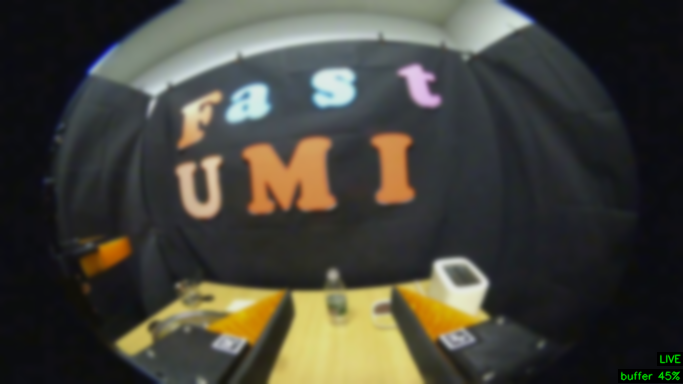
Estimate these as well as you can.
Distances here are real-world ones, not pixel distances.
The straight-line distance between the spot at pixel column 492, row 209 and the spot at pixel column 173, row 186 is 1522 millimetres.
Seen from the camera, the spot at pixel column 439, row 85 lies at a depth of 759 millimetres.
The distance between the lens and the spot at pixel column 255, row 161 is 727 millimetres.
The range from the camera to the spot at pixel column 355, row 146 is 741 millimetres.
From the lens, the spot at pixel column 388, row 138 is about 738 millimetres away.
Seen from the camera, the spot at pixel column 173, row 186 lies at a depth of 732 millimetres.
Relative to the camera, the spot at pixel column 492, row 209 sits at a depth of 744 millimetres.
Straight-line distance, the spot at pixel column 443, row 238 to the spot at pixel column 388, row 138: 519 millimetres.
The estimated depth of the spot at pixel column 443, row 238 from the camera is 758 millimetres.
